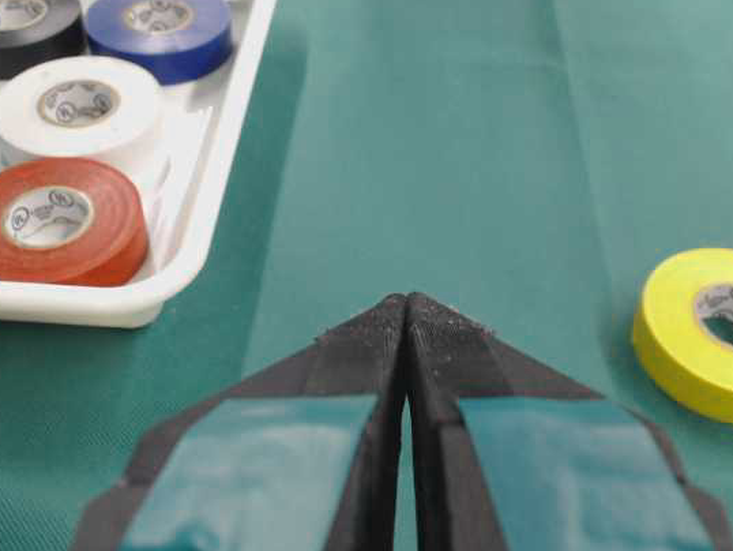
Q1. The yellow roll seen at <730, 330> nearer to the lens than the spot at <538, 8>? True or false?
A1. True.

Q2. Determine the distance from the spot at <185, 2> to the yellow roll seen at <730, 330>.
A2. Just about 27.5 cm.

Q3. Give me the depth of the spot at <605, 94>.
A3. 40.2 cm.

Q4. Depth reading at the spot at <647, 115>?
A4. Looks like 38.9 cm.

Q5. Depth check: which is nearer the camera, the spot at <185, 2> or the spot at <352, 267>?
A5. The spot at <352, 267> is closer to the camera.

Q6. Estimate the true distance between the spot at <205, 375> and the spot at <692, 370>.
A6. About 15.1 cm.

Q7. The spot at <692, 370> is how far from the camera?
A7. Approximately 26.0 cm.

